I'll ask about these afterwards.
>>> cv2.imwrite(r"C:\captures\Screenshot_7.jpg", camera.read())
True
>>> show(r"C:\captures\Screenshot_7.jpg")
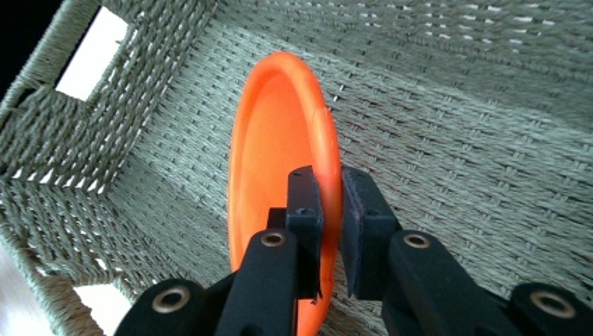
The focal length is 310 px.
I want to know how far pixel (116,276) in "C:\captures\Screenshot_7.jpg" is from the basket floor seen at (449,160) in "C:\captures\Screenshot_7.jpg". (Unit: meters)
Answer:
0.234 metres
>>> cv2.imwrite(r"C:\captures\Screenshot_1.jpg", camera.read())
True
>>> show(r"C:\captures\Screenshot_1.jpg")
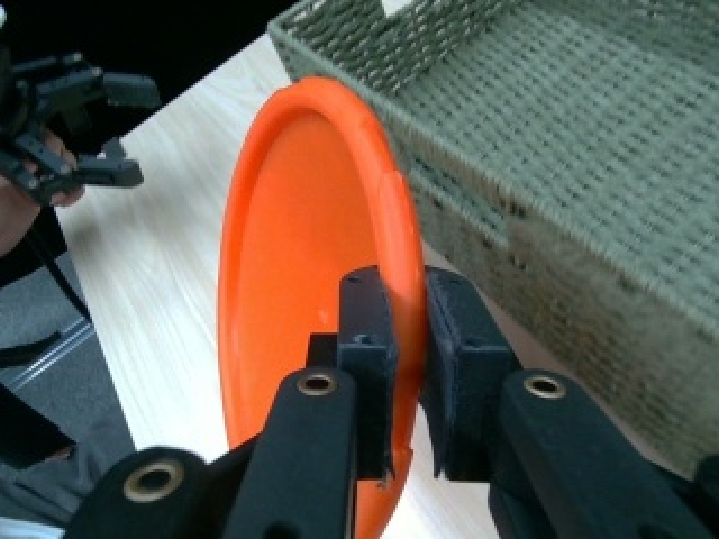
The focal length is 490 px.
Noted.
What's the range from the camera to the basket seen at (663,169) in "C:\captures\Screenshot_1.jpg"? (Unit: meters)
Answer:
0.312 metres
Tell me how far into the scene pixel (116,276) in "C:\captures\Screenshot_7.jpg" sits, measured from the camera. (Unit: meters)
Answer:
0.204 metres
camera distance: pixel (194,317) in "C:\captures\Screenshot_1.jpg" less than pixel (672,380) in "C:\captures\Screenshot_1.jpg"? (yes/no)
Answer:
No
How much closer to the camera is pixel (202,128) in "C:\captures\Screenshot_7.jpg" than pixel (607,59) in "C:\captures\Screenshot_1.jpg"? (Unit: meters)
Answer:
0.082 metres
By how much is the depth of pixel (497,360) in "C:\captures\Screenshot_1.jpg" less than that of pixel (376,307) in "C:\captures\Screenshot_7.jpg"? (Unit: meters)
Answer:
0.120 metres
